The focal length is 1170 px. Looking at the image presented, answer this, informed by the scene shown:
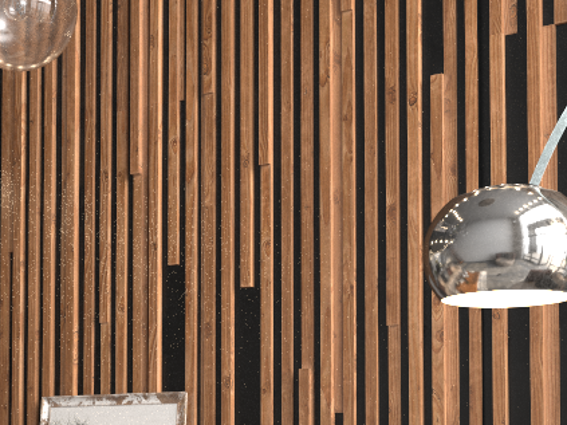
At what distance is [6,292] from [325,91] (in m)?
1.67

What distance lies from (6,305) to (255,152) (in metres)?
1.34

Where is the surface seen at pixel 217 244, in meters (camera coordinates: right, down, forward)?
(-0.25, 0.12, 4.59)

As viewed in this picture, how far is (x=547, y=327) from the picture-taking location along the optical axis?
12.8 ft

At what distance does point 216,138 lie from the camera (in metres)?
4.68

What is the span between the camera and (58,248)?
4.97 meters

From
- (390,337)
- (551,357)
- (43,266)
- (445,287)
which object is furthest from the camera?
(43,266)

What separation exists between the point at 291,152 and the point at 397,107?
43 cm

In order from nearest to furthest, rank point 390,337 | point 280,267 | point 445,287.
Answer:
point 445,287, point 390,337, point 280,267

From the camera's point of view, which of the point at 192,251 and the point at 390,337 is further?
the point at 192,251

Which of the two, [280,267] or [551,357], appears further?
[280,267]

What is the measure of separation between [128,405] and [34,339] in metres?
0.59

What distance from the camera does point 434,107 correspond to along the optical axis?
13.9ft

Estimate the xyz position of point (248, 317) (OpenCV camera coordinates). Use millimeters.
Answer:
(-131, 394, 4461)

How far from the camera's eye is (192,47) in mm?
4788

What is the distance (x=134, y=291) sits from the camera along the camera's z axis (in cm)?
471

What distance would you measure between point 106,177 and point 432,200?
1.44 meters

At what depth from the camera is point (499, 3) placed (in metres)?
4.19

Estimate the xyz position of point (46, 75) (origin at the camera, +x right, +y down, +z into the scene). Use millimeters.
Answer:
(-1019, -581, 5130)

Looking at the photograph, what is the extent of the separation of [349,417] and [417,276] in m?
0.55

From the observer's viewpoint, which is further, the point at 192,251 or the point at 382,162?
the point at 192,251

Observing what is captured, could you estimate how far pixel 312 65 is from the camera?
4526mm

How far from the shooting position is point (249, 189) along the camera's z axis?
4532 mm
